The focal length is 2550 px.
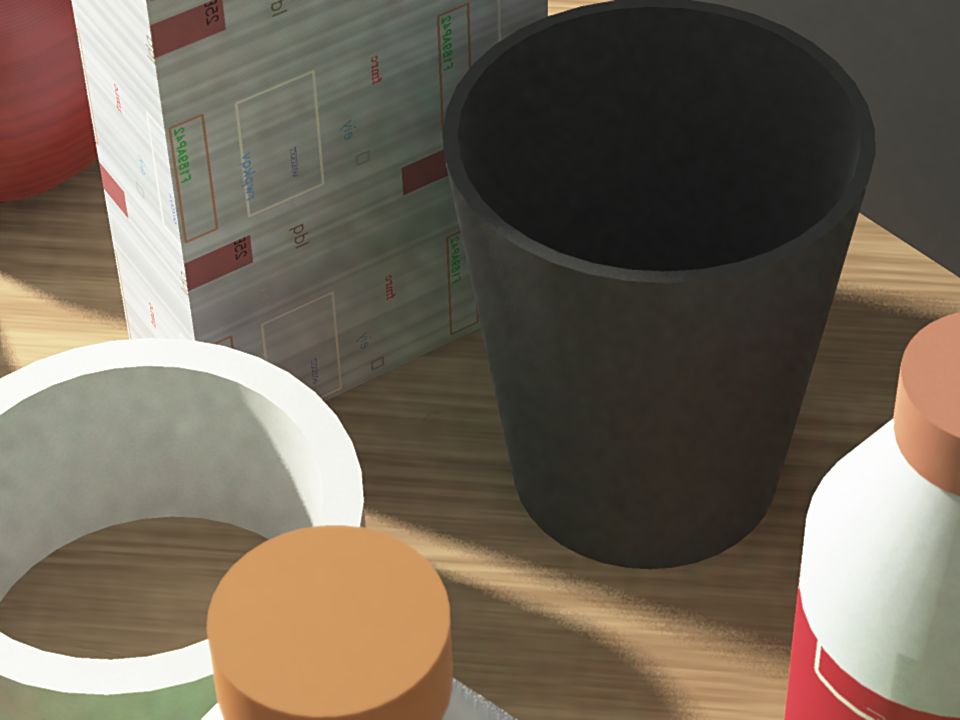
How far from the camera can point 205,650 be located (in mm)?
476

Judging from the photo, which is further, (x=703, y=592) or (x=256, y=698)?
(x=703, y=592)

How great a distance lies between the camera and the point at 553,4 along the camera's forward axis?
685 millimetres

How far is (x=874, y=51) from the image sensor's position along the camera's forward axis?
591 mm

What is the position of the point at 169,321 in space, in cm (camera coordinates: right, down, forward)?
(-6.8, -0.8, 55.8)

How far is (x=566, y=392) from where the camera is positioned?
506mm

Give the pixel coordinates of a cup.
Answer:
[666, 182]

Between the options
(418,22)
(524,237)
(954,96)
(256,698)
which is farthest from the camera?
(954,96)

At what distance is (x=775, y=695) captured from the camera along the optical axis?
525 millimetres

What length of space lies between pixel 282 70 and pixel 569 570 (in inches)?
4.90

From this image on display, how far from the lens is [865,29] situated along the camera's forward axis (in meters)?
0.589

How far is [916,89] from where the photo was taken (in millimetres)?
586

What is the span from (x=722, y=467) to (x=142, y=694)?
0.130 m

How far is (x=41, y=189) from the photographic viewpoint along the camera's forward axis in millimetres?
616

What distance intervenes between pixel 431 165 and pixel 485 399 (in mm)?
60

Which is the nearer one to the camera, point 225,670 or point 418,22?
point 225,670

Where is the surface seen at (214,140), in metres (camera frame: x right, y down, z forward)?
(-0.053, -0.044, 0.514)
